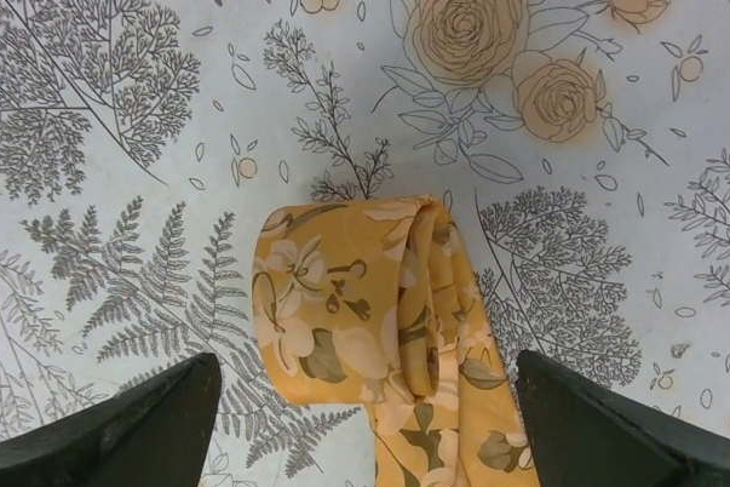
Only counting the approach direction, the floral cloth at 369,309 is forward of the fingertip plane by 15 mm.
